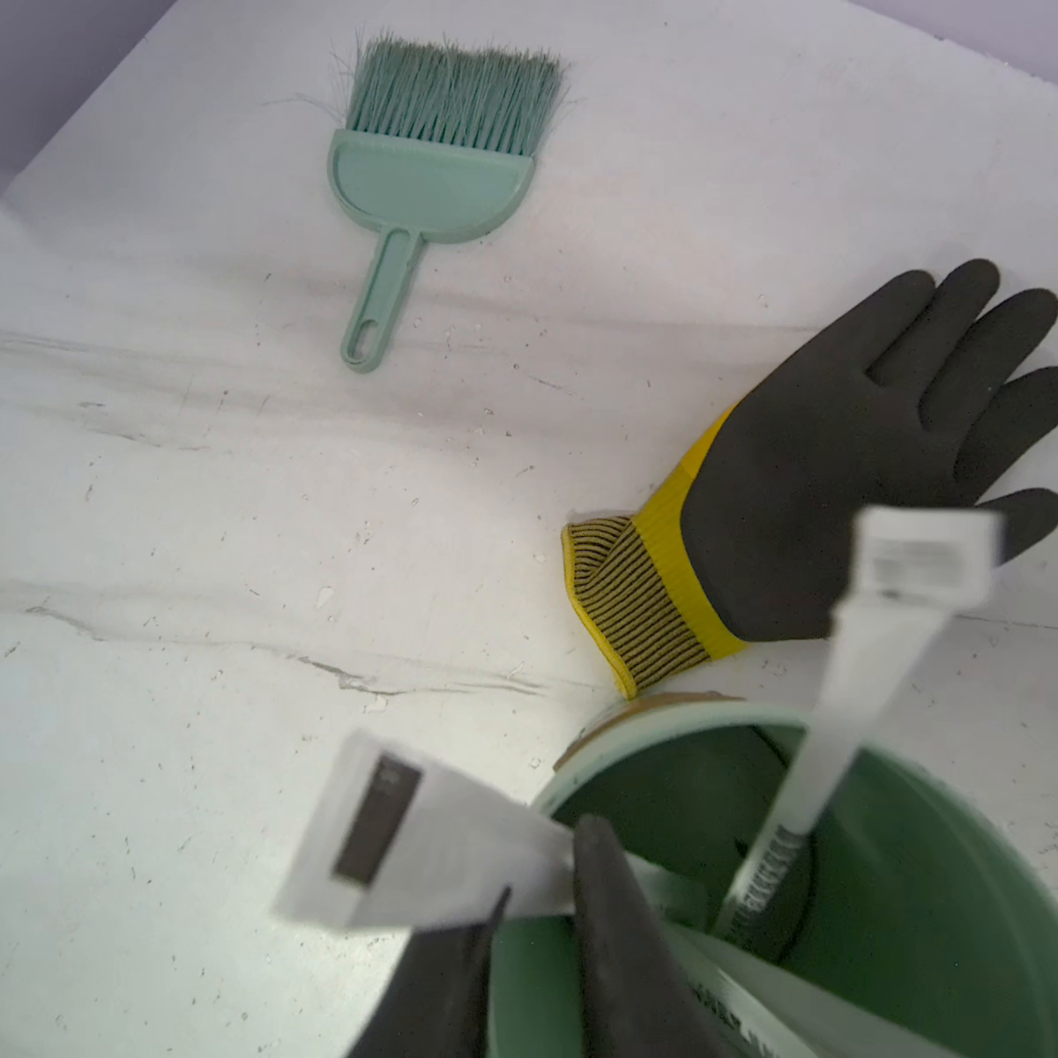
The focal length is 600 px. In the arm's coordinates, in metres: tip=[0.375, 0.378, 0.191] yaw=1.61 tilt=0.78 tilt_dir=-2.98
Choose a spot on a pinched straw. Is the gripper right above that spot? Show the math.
Pinched straw: pixel (425, 858)
Going straight down, the gripper lands at: (530, 856)
Offset right in the image ≈ -0.007 m
Offset up in the image ≈ 0.006 m
Image right, in the arm's axes = (cos(yaw), sin(yaw)) = (cos(1.61), sin(1.61)) = (-0.039, 0.999)
Image up, in the arm's axes = (-sin(yaw), cos(yaw)) = (-0.999, -0.039)
Move = offset right × image right + offset up × image up = -0.007 × (-0.039, 0.999) + 0.006 × (-0.999, -0.039) = (-0.006, -0.007) m
New position = tip + move = (0.375, 0.378) + (-0.006, -0.007) = (0.369, 0.371) m
Length of the move = √((-0.006)² + (-0.007)²) = 0.009 m
Lined up (within 0.02 m)? 0.009 < 0.02, so yes
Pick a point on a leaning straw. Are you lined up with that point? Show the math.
Leaning straw: pixel (872, 630)
Going straight down, the gripper lands at: (530, 856)
Offset right in the image ≈ 0.049 m
Offset up in the image ≈ 0.030 m
Image right, in the arm's axes = (cos(yaw), sin(yaw)) = (cos(1.61), sin(1.61)) = (-0.039, 0.999)
Image up, in the arm's axes = (-sin(yaw), cos(yaw)) = (-0.999, -0.039)
Move = offset right × image right + offset up × image up = 0.049 × (-0.039, 0.999) + 0.030 × (-0.999, -0.039) = (-0.032, 0.048) m
New position = tip + move = (0.375, 0.378) + (-0.032, 0.048) = (0.343, 0.426) m
Length of the move = √((-0.032)² + 0.048²) = 0.058 m
Lined up (within 0.02 m)? 0.058 ≥ 0.02, so no
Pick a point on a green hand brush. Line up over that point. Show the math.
Green hand brush: pixel (433, 175)
Going straight down, the gripper lands at: (530, 856)
Offset right in the image ≈ -0.073 m
Offset up in the image ≈ 0.289 m
Image right, in the arm's axes = (cos(yaw), sin(yaw)) = (cos(1.61), sin(1.61)) = (-0.039, 0.999)
Image up, in the arm's axes = (-sin(yaw), cos(yaw)) = (-0.999, -0.039)
Move = offset right × image right + offset up × image up = -0.073 × (-0.039, 0.999) + 0.289 × (-0.999, -0.039) = (-0.286, -0.084) m
New position = tip + move = (0.375, 0.378) + (-0.286, -0.084) = (0.089, 0.294) m
Length of the move = √((-0.286)² + (-0.084)²) = 0.298 m
Already lined up (within 0.02 m)? 0.298 ≥ 0.02, so no
